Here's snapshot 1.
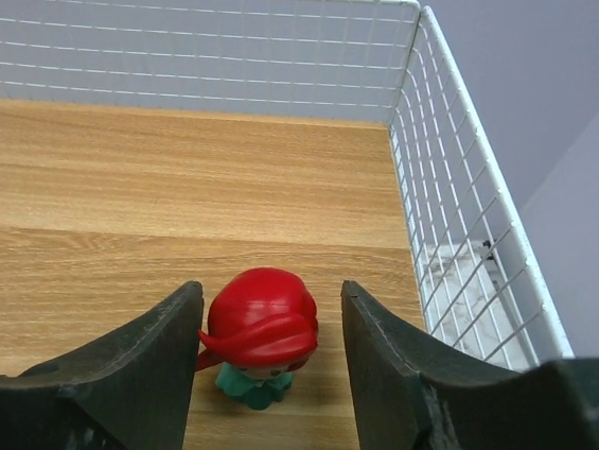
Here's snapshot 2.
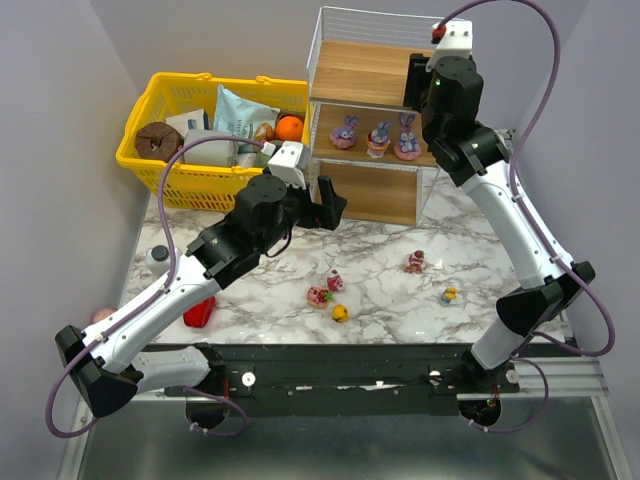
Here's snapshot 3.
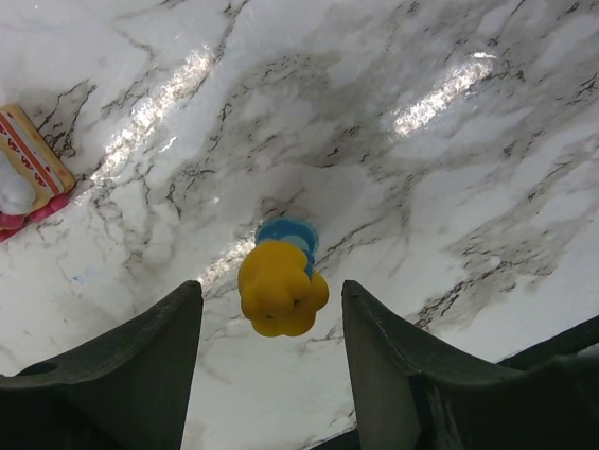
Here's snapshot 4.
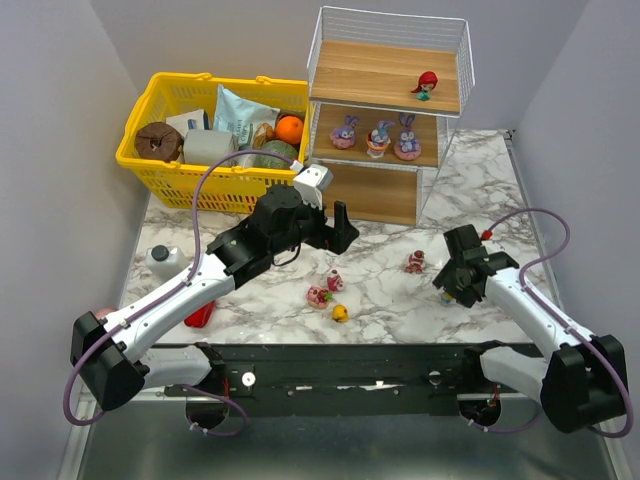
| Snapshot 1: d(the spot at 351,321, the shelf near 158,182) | 132 millimeters. |
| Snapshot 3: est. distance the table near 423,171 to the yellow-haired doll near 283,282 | 73 millimeters. |
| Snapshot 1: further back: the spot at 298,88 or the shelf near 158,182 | The spot at 298,88. |
